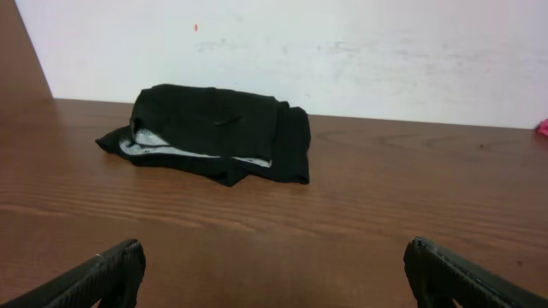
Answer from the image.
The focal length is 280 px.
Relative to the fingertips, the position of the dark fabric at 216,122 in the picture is higher.
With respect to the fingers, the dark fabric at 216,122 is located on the left.
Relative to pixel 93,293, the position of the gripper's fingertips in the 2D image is higher.
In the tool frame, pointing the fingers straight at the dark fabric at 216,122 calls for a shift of 10.5 cm left and 8.9 cm down.
